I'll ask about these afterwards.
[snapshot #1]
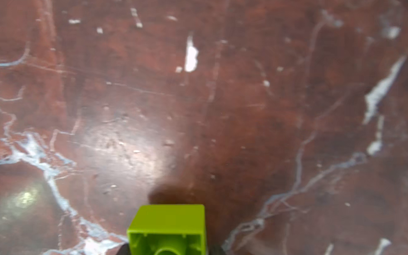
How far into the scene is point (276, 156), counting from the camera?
9.9 centimeters
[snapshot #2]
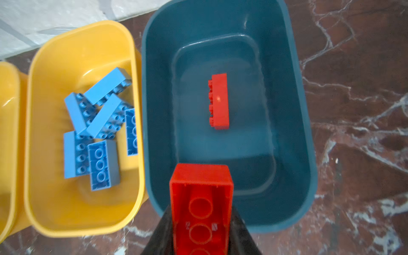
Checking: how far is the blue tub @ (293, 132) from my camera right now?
14.8 centimeters
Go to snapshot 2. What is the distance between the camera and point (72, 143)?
21.2 centimeters
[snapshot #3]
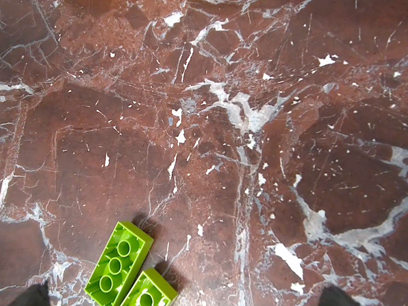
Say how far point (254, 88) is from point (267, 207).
10.0 centimeters
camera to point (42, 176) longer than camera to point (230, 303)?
Yes
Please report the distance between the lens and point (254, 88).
25.6 centimeters
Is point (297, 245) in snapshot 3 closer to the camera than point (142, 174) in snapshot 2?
No
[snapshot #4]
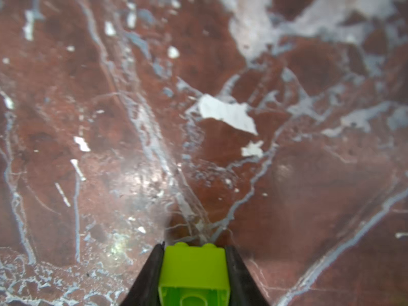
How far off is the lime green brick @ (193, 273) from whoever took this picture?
7.9 centimeters
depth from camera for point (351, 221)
8.9 centimeters
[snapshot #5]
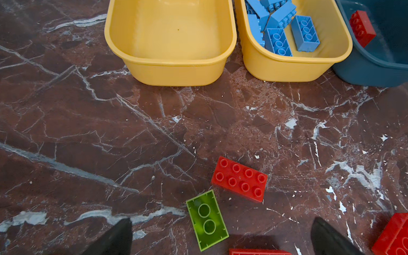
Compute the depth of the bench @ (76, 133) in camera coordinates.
24.9 centimeters
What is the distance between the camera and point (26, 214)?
21.3 centimeters
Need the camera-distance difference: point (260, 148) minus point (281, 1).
-8.0 centimeters
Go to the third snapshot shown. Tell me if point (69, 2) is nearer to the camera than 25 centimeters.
No
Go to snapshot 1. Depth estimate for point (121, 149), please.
10.1 centimeters
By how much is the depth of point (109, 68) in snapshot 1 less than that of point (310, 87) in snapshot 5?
20.1 centimeters
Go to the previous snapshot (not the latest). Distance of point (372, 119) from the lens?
7.4 centimeters
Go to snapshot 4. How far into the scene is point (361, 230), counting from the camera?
9.0 centimeters
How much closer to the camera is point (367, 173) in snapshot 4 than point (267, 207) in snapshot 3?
15.5 centimeters
